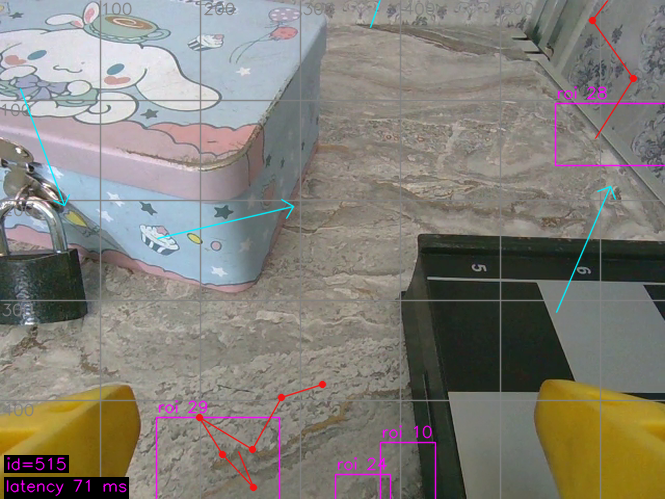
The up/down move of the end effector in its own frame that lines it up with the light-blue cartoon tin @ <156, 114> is 5.4 cm up.
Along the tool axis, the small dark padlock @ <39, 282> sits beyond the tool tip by 6.9 cm.
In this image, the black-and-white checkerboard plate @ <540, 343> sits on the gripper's right.
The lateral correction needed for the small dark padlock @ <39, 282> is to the left.
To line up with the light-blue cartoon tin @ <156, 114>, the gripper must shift left.
